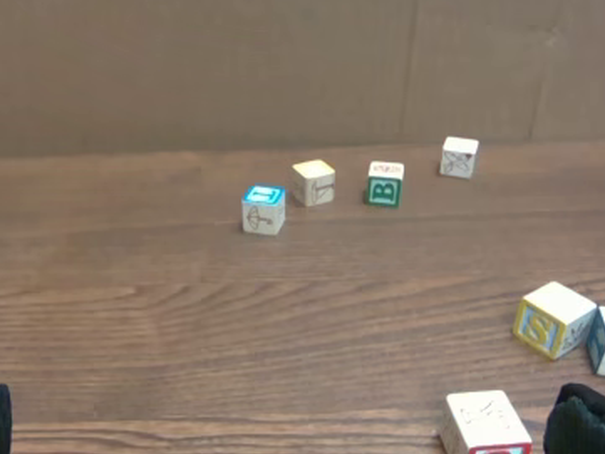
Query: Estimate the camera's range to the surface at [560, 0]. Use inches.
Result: 22.0in
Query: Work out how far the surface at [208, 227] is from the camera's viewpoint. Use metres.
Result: 0.460m
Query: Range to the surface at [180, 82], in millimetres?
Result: 579mm
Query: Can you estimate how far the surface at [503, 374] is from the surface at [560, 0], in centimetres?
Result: 41.3cm
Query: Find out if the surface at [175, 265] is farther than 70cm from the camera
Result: No
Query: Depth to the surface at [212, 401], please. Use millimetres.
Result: 303mm
